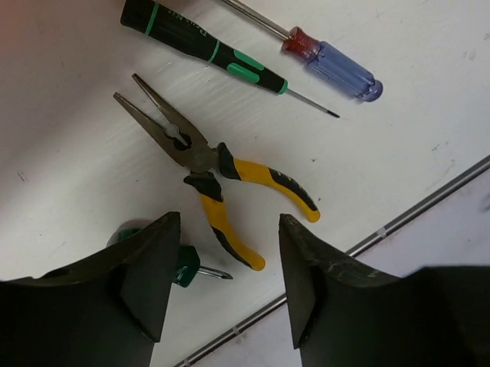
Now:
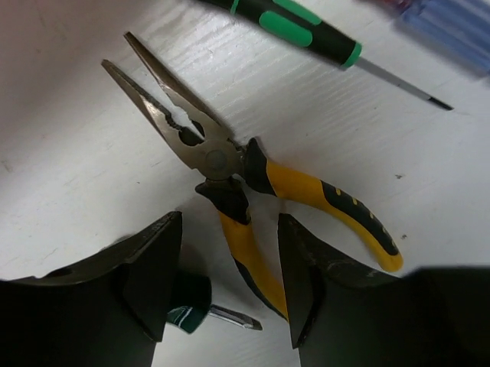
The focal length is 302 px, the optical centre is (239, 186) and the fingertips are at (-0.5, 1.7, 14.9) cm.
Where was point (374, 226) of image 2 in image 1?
[302, 194]
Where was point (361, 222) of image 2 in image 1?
[295, 192]
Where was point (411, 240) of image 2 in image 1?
[323, 201]
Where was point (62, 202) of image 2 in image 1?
[71, 203]
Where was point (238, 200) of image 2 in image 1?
[216, 185]
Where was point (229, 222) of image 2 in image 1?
[209, 201]
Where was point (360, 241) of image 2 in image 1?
[293, 204]
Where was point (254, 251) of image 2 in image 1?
[226, 220]
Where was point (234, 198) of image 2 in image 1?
[213, 184]
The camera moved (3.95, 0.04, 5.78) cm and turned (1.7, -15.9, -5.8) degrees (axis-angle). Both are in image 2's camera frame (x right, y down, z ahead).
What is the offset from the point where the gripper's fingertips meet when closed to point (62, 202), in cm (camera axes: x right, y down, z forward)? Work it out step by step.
Match in image 1: (71, 203)
Lens distortion: small
With the camera's turn undone = (71, 203) rotated by (-1.7, 15.9, 5.8) degrees = (167, 198)
Disparity in x = 167 - 62 = 105 px
Pixels from centre = 167 - 239 = -72 px
Depth = (focal length × move right - pixels from centre × move ahead) / disparity = (302 × 3.95 - (-72) × 5.78) / 105 = (1192.9 - (-416.16)) / 105 = 1609.06 / 105 = 15.3 cm
Right of the camera ≈ -9.1 cm
Down from the camera ≈ 0.9 cm
Offset = (right, down, depth) - fingertips = (-9.1, 0.9, 15.3) - (-0.5, 1.7, 14.9) = (-8.6, -0.8, 0.4) cm
Is that point where the fingertips would close? no
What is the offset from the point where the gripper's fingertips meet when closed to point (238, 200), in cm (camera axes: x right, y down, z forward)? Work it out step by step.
Match in image 1: (216, 185)
Lens distortion: small
With the camera's turn undone = (216, 185) rotated by (-1.7, 15.9, 5.8) degrees = (300, 196)
Disparity in x = 300 - 238 = 62 px
Pixels from centre = 300 - 239 = 61 px
Depth = (focal length × move right - pixels from centre × move ahead) / disparity = (302 × 3.95 - 61 × 5.78) / 62 = (1192.9 - 352.58) / 62 = 840.32 / 62 = 13.6 cm
Right of the camera = (x - centre x) × depth / focal length = (238 - 239) × 13.6 / 302 = 0.0 cm
Down from the camera = (y - centre y) × depth / focal length = (200 - 186) × 13.6 / 302 = 0.6 cm
Offset = (right, down, depth) - fingertips = (0.0, 0.6, 13.6) - (-0.5, 1.7, 14.9) = (0.5, -1.1, -1.3) cm
Is that point where the fingertips would close? maybe
